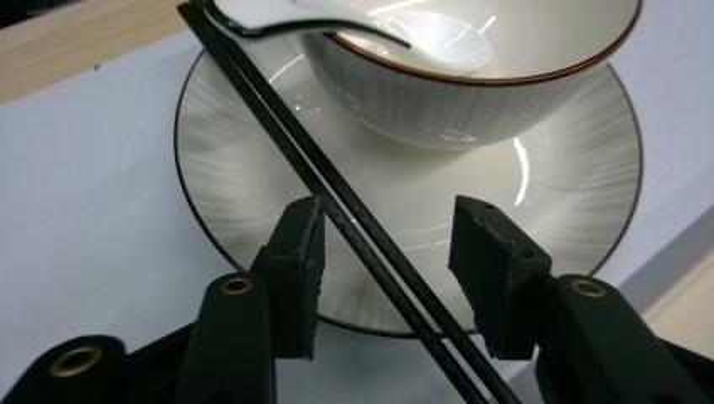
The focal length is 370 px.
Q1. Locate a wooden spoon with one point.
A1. Not found.

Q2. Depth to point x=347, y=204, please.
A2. 10.3 centimetres.

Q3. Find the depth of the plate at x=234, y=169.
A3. 15.3 centimetres.

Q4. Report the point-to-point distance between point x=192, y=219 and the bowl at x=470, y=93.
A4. 12.4 centimetres.

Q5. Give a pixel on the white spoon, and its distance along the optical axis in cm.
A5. x=438, y=39, 15.7 centimetres

